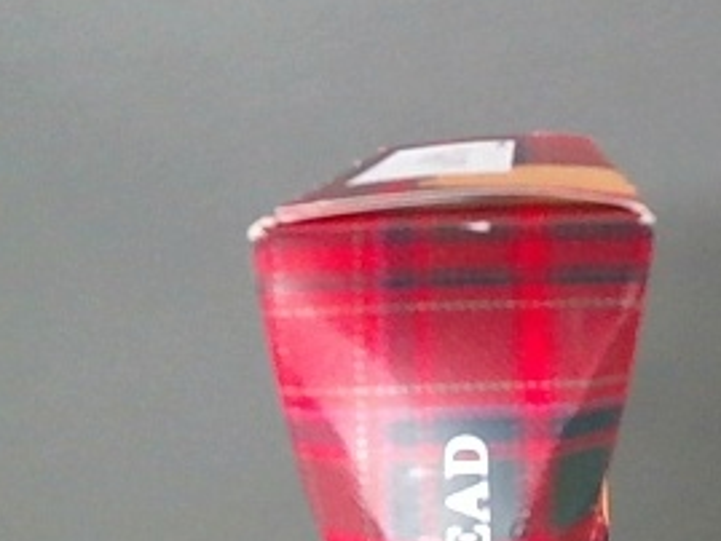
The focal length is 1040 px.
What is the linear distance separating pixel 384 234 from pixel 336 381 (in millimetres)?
18

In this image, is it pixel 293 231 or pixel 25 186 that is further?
pixel 25 186

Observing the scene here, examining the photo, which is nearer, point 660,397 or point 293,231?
point 293,231

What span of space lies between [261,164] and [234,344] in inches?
4.17

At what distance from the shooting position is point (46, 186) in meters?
0.612

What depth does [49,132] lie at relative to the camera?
1.980 ft

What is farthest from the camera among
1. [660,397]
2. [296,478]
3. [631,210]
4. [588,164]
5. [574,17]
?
[296,478]

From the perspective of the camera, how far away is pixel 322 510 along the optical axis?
0.124 metres

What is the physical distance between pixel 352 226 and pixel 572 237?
25mm

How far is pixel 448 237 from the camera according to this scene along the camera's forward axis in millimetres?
119

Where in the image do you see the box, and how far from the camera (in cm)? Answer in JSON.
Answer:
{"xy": [456, 445], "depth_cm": 11.7}

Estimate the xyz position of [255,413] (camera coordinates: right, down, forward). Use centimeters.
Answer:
(-5.9, 8.5, 63.0)

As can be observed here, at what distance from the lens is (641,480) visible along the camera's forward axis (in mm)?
611

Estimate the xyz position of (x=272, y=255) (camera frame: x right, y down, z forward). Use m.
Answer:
(-0.010, -0.002, 0.125)

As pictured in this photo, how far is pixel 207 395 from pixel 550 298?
0.530 m

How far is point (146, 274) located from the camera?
24.29 inches

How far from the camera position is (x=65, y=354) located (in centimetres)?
63.6

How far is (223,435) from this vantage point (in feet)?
2.089
